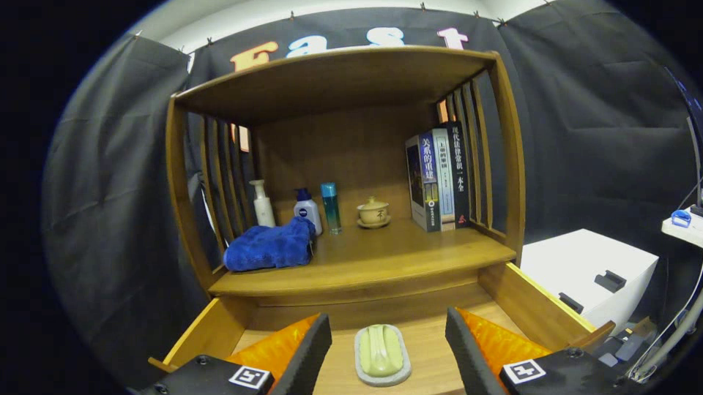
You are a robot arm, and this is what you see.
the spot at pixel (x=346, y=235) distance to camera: 23.2 inches
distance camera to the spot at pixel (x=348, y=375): 9.5 inches
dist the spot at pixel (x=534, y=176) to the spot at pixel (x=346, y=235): 43.3 inches
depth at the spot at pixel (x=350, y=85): 18.1 inches
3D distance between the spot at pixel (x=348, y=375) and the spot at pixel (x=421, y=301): 9.0 inches
